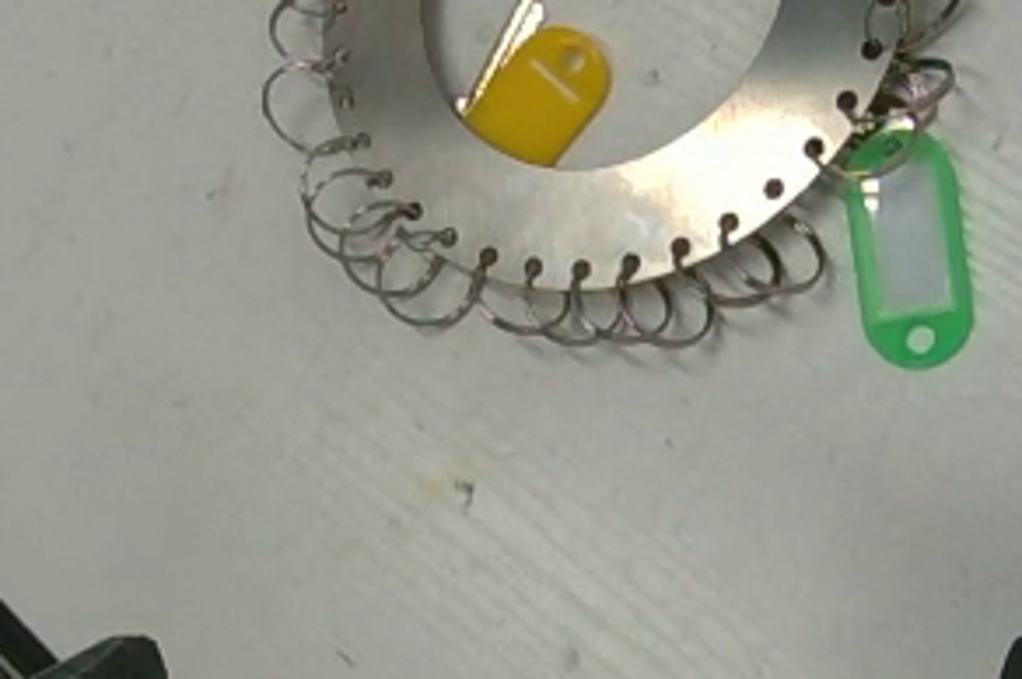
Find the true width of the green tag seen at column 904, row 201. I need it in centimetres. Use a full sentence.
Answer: The green tag seen at column 904, row 201 has a width of 2.2 centimetres.
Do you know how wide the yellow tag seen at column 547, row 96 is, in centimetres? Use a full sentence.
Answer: The yellow tag seen at column 547, row 96 has a width of 3.1 centimetres.
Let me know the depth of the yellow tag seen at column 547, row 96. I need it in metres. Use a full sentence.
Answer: Along the camera's viewing axis, the yellow tag seen at column 547, row 96 is 0.308 metres out.
